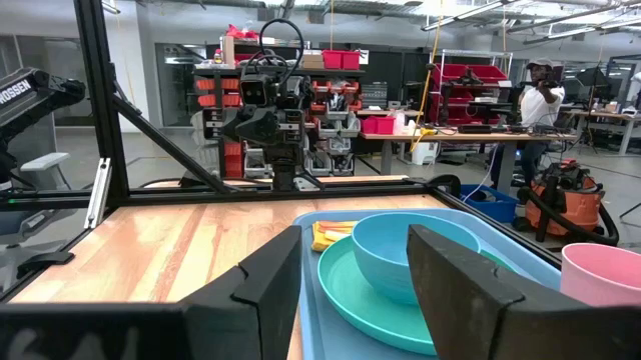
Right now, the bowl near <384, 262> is 9.4 inches from the gripper tips.
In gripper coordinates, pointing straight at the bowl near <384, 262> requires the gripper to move down.
